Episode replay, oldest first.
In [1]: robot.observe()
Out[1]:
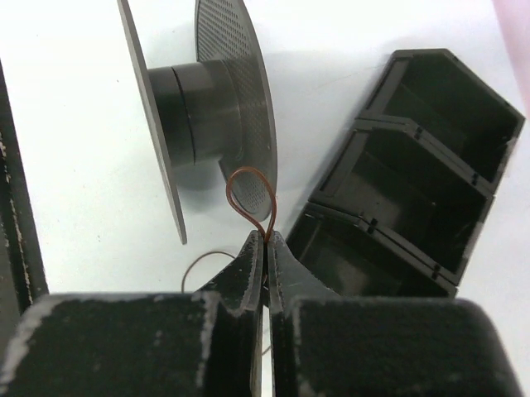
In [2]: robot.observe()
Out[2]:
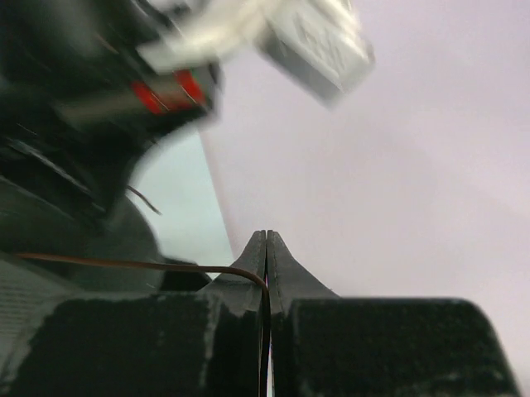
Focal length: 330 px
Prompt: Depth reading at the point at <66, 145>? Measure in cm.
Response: Around 13.6 cm.

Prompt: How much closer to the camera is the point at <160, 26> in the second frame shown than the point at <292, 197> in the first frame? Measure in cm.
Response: 28.3 cm.

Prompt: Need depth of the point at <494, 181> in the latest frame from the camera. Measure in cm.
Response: Around 53.5 cm.

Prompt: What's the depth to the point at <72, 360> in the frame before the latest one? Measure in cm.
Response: Around 3.0 cm.

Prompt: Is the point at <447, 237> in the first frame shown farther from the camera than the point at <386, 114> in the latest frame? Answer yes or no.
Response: No.

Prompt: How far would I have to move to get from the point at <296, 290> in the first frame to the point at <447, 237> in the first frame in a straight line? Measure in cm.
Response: Around 37.6 cm.

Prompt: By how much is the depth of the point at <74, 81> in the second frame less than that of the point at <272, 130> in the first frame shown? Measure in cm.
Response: 8.5 cm.

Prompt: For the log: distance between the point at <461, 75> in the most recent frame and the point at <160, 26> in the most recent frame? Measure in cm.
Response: Around 61.4 cm.

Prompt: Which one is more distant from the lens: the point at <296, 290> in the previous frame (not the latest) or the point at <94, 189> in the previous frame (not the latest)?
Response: The point at <94, 189> in the previous frame (not the latest).

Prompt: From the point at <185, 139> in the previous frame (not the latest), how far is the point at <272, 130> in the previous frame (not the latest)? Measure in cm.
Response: Around 7.9 cm.

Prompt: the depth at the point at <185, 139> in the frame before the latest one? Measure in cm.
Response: Around 23.9 cm.

